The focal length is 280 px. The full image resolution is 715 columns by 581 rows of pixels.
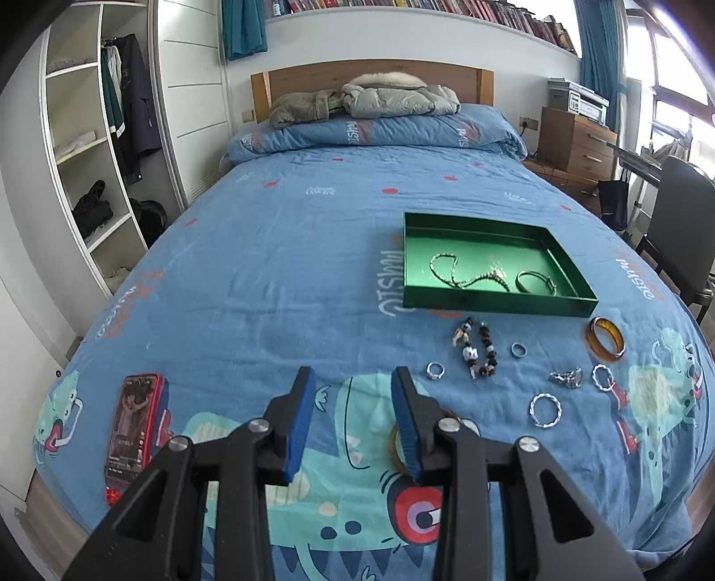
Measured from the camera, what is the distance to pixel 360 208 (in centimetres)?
57.1

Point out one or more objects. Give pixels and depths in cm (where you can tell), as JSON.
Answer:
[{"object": "beaded bracelet", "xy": [478, 351]}, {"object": "blue bedspread", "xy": [277, 267], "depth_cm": 42.5}]

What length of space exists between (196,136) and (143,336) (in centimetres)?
136.9

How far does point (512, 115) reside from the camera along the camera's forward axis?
1.361 metres

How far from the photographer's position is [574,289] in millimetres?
339

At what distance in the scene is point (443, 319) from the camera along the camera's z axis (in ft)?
1.053

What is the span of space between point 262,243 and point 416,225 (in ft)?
0.954

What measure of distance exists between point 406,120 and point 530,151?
3.874ft

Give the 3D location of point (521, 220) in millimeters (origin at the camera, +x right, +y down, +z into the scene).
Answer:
(391, -189, 536)

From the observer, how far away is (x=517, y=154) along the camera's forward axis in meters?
1.137

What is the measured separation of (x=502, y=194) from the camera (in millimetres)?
662

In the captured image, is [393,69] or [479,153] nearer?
[479,153]

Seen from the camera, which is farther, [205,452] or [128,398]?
[128,398]

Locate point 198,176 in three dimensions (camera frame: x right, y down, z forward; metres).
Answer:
(-0.857, -0.687, 1.227)

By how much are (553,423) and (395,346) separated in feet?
0.655

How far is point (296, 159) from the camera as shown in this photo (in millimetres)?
1018

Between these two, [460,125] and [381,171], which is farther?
[460,125]

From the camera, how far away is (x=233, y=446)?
2.56 inches
